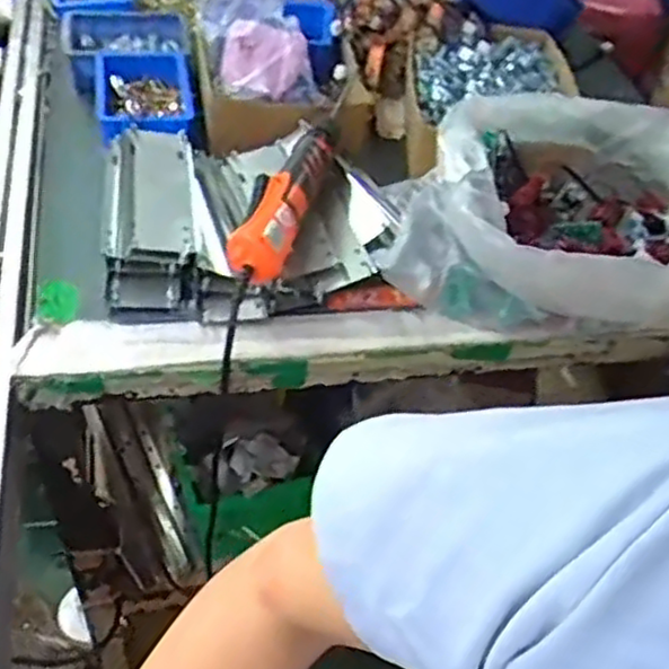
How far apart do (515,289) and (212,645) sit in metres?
0.420

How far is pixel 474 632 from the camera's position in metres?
0.259

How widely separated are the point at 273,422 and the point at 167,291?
0.312 meters

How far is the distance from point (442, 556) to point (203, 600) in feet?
0.634

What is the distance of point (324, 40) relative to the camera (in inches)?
38.47

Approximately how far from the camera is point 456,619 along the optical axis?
0.874 ft

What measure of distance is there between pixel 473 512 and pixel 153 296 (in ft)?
1.663

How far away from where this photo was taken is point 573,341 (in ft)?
2.412

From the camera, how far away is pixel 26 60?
40.63 inches

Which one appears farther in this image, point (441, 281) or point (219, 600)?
point (441, 281)

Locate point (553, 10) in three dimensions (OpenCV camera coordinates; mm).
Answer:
(311, -461, 1176)

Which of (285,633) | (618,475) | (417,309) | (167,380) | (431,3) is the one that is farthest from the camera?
(431,3)

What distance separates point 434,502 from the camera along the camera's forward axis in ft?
0.882

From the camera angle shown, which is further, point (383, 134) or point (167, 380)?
point (383, 134)

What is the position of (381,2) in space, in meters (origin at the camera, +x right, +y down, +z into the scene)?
(0.063, -0.442, 1.096)

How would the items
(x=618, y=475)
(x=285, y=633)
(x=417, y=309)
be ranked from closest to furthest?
(x=618, y=475) → (x=285, y=633) → (x=417, y=309)

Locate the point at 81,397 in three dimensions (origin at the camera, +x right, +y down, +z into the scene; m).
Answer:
(-0.211, 0.053, 0.664)

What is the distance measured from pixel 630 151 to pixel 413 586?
0.688 m

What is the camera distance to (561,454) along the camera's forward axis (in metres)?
0.236

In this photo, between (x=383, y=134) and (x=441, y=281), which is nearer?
(x=441, y=281)

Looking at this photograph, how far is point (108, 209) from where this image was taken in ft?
2.417

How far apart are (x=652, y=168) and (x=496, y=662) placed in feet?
2.392

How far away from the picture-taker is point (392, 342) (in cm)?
71.2
